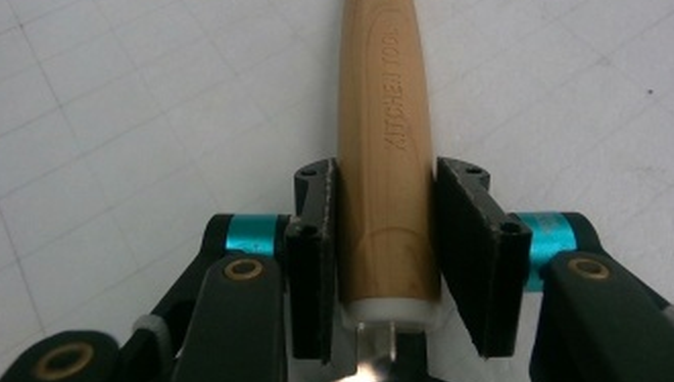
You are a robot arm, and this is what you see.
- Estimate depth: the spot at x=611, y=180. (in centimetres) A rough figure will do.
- 12 centimetres.
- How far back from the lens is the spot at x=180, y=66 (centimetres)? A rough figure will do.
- 13 centimetres.
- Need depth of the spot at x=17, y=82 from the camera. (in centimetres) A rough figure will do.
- 13 centimetres.
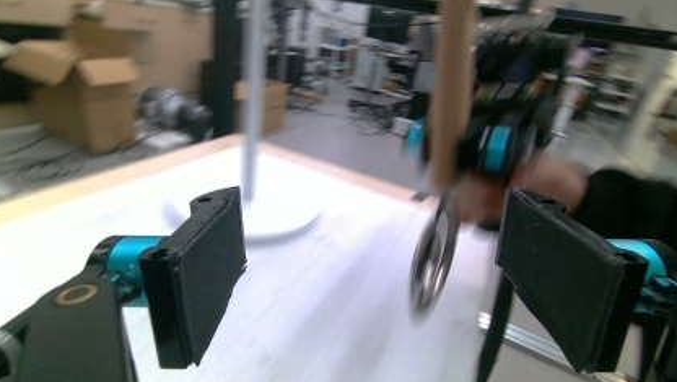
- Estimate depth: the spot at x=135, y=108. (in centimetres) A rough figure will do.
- 227 centimetres.
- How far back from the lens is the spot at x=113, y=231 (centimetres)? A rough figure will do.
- 41 centimetres.
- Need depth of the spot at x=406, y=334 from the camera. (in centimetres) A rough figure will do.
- 34 centimetres.
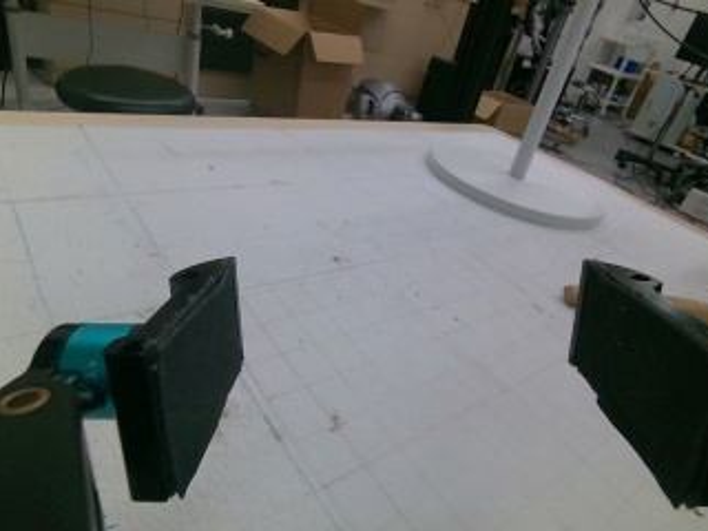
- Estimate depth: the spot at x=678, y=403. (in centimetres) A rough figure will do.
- 7 centimetres.
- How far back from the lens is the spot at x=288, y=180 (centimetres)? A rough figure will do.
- 42 centimetres.
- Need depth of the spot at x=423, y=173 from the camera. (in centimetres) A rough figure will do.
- 52 centimetres.
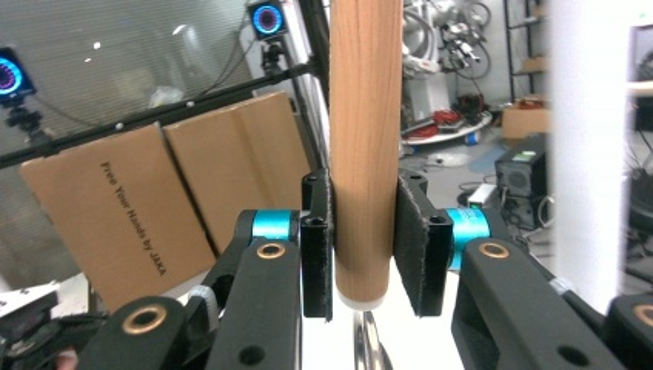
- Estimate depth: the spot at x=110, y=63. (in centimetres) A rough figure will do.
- 260 centimetres.
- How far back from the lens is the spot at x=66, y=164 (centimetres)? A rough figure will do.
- 168 centimetres.
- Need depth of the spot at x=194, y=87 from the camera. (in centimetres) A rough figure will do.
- 292 centimetres.
